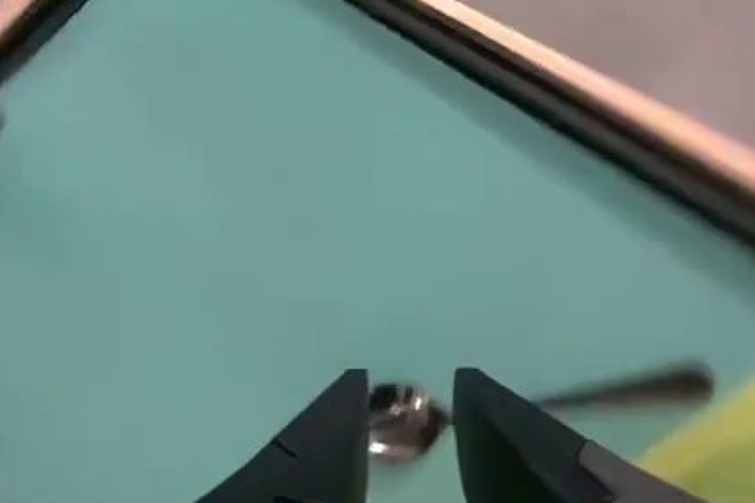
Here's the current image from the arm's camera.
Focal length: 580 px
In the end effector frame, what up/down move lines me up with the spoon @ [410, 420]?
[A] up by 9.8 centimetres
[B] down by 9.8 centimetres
[B]
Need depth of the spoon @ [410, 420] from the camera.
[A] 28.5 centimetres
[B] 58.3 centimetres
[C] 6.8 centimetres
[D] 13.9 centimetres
[A]
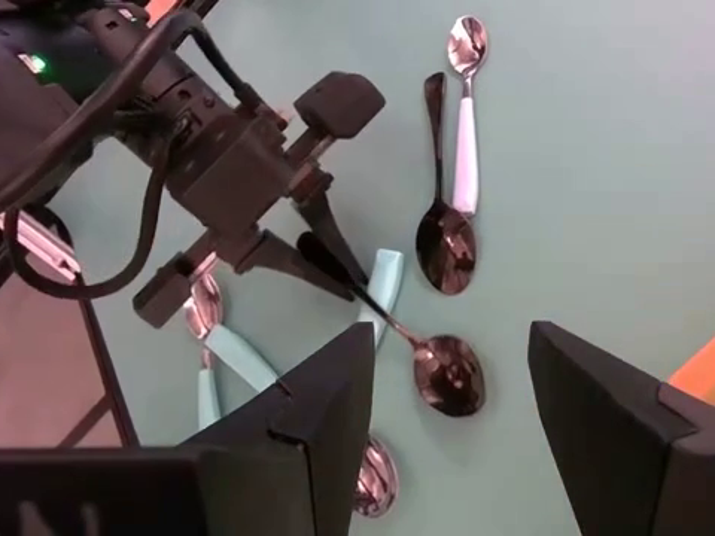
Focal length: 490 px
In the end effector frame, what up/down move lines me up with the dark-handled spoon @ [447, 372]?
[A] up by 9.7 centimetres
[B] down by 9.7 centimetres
[B]
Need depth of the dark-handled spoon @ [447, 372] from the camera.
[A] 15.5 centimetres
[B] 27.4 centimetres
[B]
